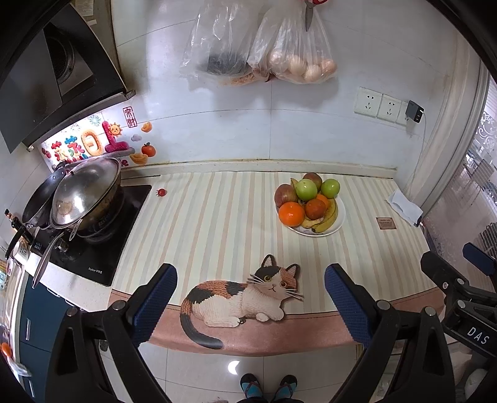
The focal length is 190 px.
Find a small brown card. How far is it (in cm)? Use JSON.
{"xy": [385, 223], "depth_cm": 50.1}
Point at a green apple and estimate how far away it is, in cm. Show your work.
Pixel: (306, 189)
Edges: (296, 193), (316, 185)
Span in the image = sqrt((316 - 296)^2 + (193 - 185)^2) = 22 px
Actual span ≈ 5.5 cm
Depth = focal length * actual span / span in the image = 190 * 5.5 / 22 = 47.5 cm
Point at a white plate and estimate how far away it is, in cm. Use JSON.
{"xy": [304, 231], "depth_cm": 48.5}
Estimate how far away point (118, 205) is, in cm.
50.7
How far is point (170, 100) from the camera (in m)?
0.470
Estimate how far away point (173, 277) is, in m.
0.109
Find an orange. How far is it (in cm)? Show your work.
Pixel: (290, 213)
Edges: (278, 214), (304, 214)
Span in the image = 304 - 278 = 26 px
Actual span ≈ 6.4 cm
Depth = focal length * actual span / span in the image = 190 * 6.4 / 26 = 46.8 cm
